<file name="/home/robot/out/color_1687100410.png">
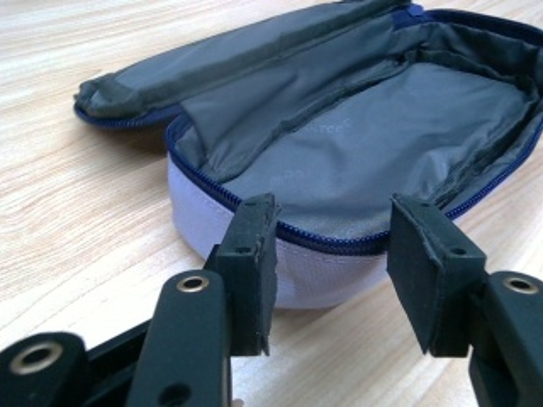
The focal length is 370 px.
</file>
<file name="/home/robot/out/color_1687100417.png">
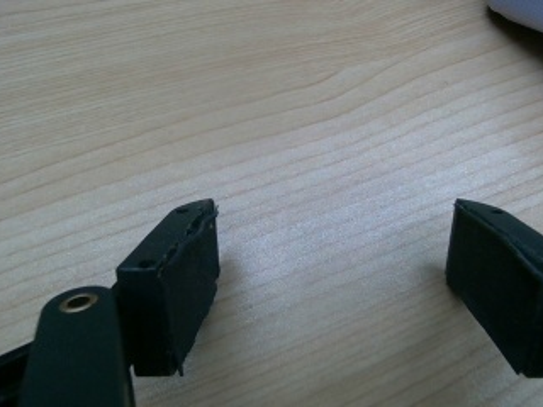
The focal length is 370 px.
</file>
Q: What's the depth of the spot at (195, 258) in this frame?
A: About 79 mm.
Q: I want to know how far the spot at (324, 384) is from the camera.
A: It's 91 mm away.
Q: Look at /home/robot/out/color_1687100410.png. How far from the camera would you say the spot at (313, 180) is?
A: Its depth is about 186 mm.
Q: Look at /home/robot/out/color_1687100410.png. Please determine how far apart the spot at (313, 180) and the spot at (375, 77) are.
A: Roughly 104 mm in a straight line.
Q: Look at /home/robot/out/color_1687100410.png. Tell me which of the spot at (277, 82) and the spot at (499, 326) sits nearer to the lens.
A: The spot at (499, 326) sits closer.
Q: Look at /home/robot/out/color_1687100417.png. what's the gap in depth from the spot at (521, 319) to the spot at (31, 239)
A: 52 mm farther.
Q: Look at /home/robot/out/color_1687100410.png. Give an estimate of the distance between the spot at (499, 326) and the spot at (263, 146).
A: Approximately 160 mm.
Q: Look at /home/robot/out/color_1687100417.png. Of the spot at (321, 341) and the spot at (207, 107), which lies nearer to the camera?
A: The spot at (321, 341) is in front.
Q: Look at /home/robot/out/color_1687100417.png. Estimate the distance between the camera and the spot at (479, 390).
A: About 87 mm from the camera.
